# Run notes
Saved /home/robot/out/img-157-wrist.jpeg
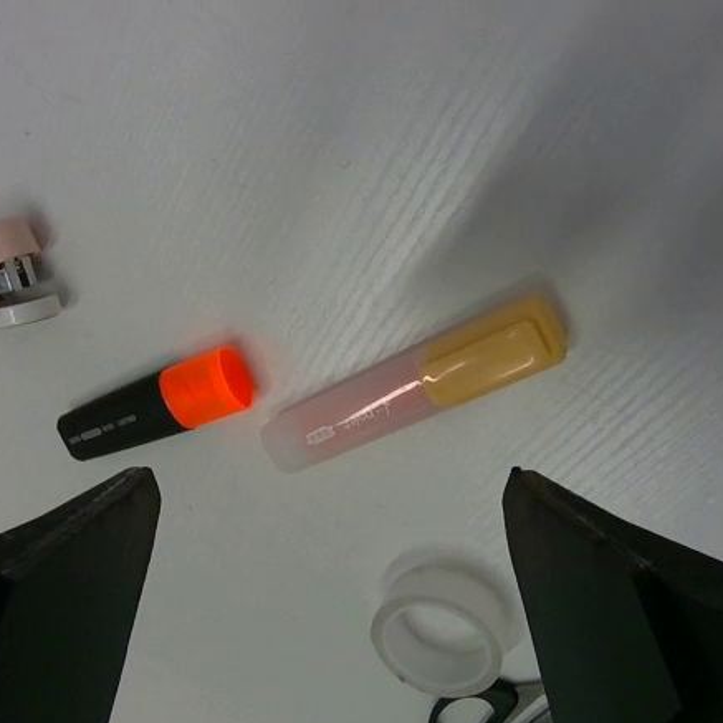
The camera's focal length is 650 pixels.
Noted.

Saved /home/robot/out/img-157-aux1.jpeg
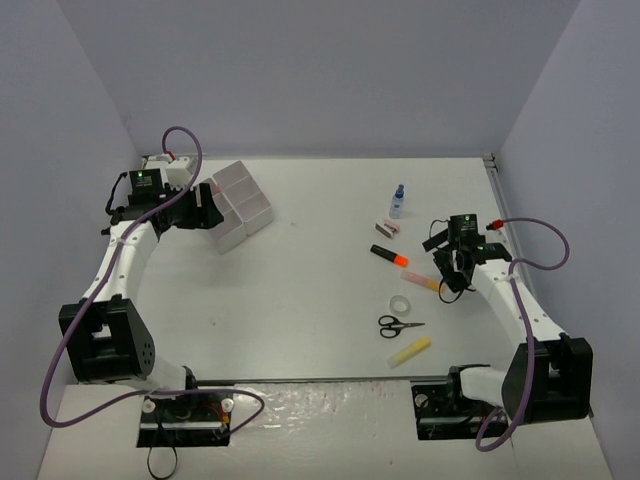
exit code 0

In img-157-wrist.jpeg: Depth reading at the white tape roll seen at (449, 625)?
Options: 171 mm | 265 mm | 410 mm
265 mm

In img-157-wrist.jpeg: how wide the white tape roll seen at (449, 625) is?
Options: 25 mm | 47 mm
47 mm

